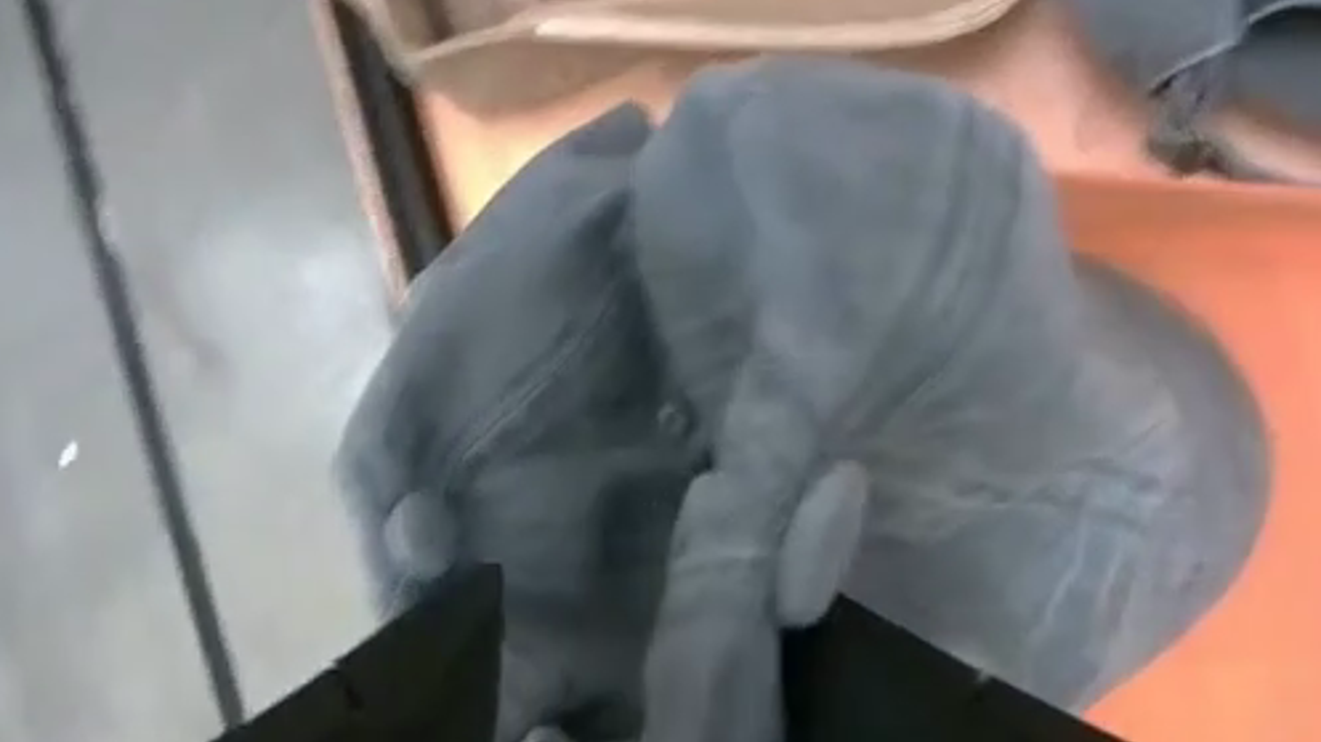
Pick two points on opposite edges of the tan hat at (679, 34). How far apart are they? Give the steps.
Real span ≈ 17.8 cm
Edges: (378, 34), (958, 34)
Span in the image = 958 − 378 = 580 px
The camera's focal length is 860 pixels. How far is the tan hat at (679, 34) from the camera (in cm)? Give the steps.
Distance = focal length × real span ÷ span in the image = 860 × 17.8 ÷ 580 = 26.4 cm
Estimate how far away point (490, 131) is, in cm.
33.5
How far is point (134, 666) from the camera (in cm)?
178.9
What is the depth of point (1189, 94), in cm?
20.6
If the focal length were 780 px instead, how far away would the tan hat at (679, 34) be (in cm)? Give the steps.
Distance = focal length × real span ÷ span in the image = 780 × 17.8 ÷ 580 = 23.9 cm
